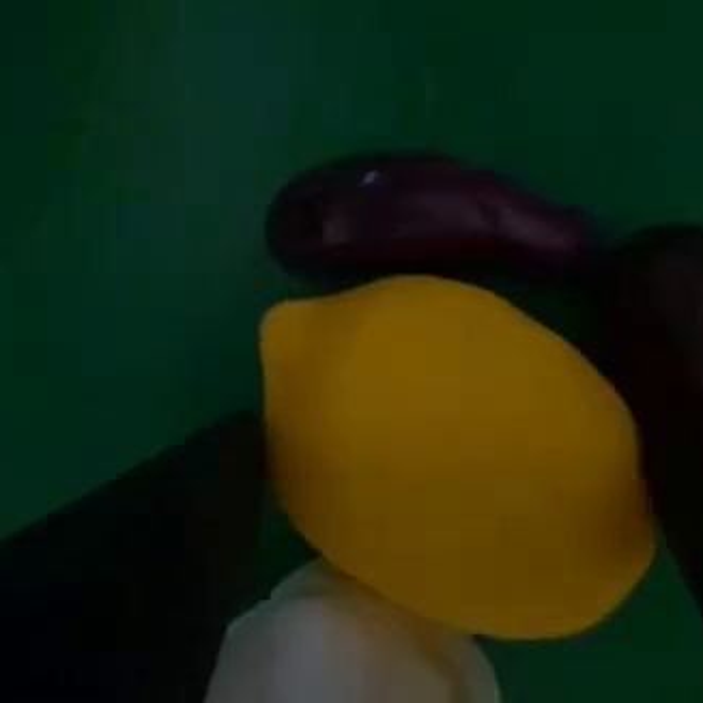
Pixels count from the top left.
1. How far off is the yellow citrus fruit from whoever took this picture?
~8.9 centimetres
2. Tell me if the yellow citrus fruit is wider than 3.8 centimetres.
Yep
